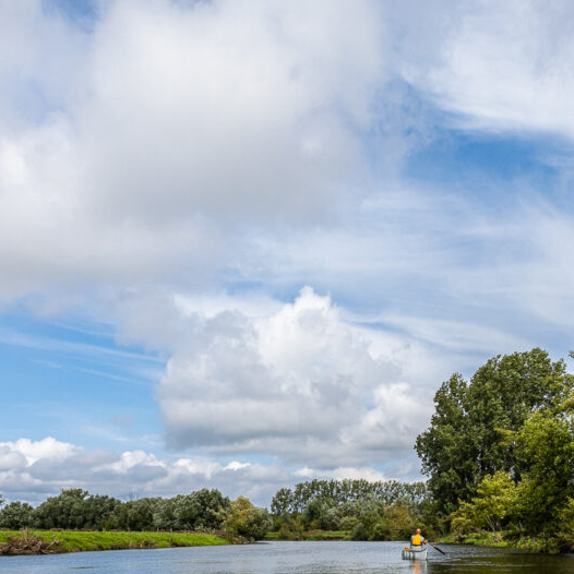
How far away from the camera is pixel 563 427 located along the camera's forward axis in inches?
2507

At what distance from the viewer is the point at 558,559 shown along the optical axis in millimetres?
59475

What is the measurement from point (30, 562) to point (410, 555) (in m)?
43.0

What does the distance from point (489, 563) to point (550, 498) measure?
14454 millimetres

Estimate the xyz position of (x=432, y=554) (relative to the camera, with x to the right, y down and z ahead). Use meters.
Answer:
(16.85, 30.99, 75.28)

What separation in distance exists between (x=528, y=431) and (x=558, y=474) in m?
4.86

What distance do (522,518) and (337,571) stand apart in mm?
32438

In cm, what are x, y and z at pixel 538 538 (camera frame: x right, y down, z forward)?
(2766, 2767, 7161)

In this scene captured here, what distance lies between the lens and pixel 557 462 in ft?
210

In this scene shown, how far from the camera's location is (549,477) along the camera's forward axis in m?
66.7

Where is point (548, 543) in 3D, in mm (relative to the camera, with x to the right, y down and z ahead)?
(28211, 27745, 70304)

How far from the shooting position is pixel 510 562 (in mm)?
56343

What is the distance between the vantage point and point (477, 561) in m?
59.3

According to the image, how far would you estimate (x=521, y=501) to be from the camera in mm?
72127

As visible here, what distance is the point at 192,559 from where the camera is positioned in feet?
262

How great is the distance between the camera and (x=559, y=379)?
73.7 meters
